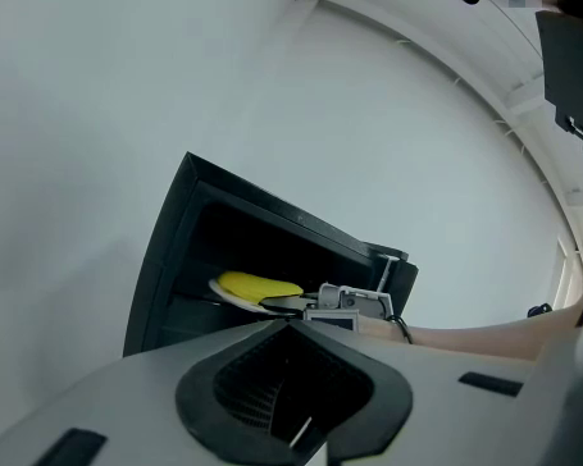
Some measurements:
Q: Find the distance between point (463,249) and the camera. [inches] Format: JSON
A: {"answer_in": 45.2}
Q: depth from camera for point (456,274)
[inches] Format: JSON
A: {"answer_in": 45.3}
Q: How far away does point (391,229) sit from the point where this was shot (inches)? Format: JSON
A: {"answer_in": 41.3}
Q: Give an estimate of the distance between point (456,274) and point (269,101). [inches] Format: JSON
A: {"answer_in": 66.0}
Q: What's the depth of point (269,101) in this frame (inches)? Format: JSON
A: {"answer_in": 36.1}
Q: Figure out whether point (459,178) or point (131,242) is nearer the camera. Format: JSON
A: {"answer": "point (131,242)"}
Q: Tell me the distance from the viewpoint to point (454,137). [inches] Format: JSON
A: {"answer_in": 43.4}
